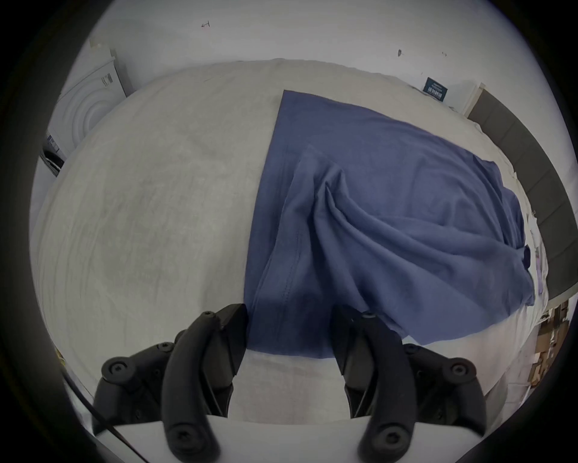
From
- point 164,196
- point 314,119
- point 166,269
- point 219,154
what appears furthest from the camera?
point 314,119

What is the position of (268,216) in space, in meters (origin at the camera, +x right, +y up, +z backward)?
(-0.017, 0.013, -0.138)

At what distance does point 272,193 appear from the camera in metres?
0.15

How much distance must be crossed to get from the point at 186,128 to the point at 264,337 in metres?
0.28

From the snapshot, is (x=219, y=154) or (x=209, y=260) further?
(x=219, y=154)

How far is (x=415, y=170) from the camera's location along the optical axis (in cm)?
17.2

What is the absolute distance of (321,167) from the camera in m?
0.19

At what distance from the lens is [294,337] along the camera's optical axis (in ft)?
0.40

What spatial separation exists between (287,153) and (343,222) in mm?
90

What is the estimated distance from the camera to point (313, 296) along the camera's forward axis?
13.7cm

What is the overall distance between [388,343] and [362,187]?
0.16m

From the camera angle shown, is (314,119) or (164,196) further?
(314,119)

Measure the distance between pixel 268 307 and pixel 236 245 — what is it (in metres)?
0.06

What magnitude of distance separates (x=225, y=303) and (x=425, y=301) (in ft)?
0.62

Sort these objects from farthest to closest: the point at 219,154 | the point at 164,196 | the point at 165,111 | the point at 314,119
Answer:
1. the point at 165,111
2. the point at 314,119
3. the point at 219,154
4. the point at 164,196

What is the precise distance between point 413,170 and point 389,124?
0.11m

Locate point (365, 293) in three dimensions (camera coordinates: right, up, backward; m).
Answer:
(0.070, -0.057, -0.143)

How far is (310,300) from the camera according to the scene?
135 millimetres

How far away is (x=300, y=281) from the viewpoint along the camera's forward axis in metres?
0.14

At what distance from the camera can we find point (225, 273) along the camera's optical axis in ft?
0.39

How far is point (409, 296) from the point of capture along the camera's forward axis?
0.448ft

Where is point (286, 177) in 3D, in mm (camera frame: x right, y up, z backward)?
(-3, 51, -155)
